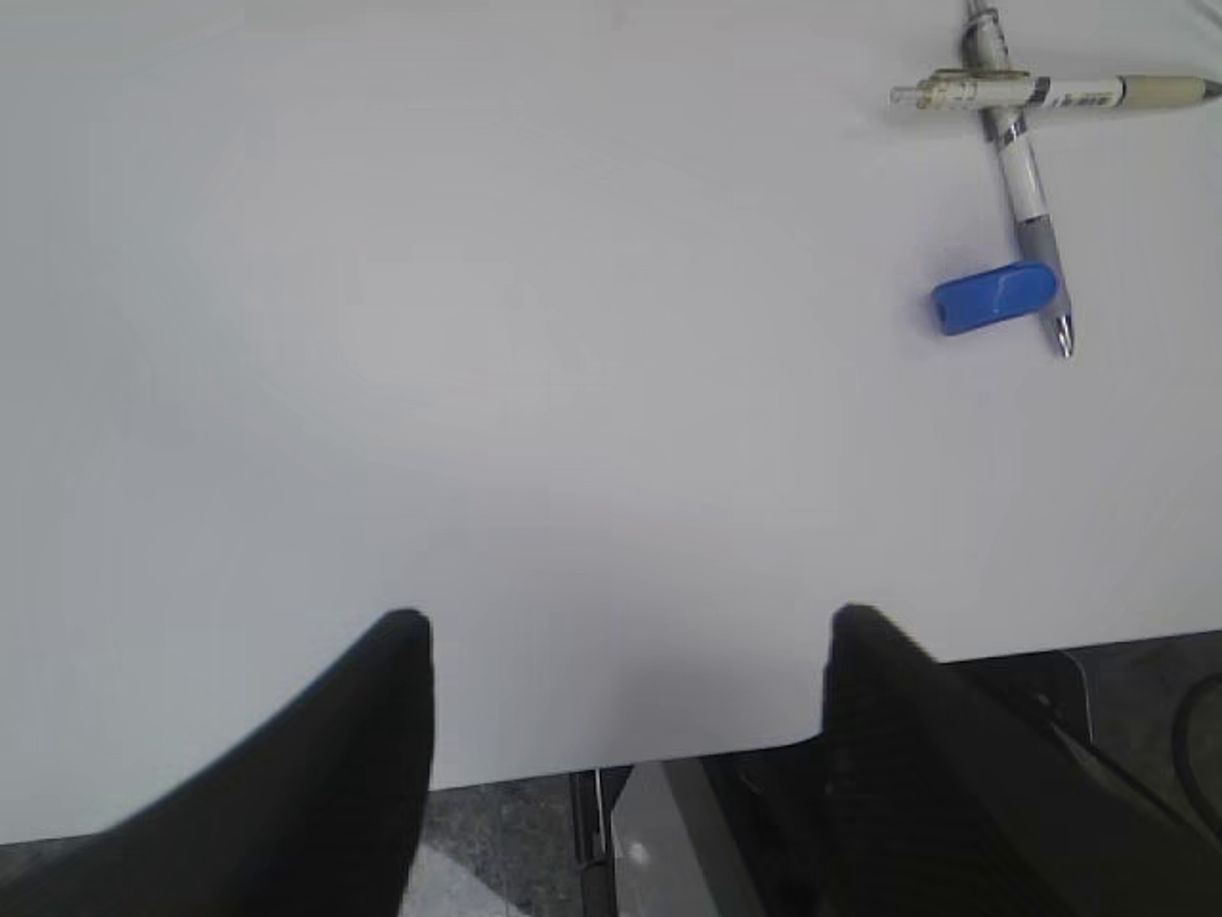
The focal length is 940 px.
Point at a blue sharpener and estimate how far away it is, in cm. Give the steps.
Location: (1012, 291)
Edges: (989, 271), (1003, 319)
Size in pixels = √((1003 - 989)² + (319 - 271)²) = 50 px
True size ≈ 1.8 cm
Distance from the camera = focal length · true size / size in pixels = 940 · 1.8 / 50 = 33.8 cm
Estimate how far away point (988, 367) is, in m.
0.375
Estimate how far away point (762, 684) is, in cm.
36.6
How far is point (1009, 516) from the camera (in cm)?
37.5
